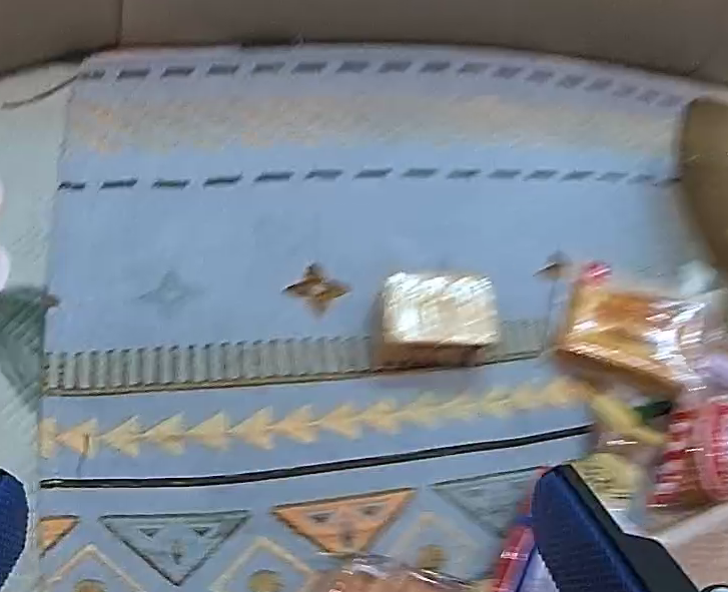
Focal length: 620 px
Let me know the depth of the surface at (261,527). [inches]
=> About 11.8 in
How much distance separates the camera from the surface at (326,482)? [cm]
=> About 32.2 cm
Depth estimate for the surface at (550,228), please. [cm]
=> About 46.9 cm
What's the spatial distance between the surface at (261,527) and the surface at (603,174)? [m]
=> About 0.415 m
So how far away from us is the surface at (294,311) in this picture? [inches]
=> About 14.8 in
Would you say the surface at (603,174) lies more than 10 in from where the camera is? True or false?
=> True
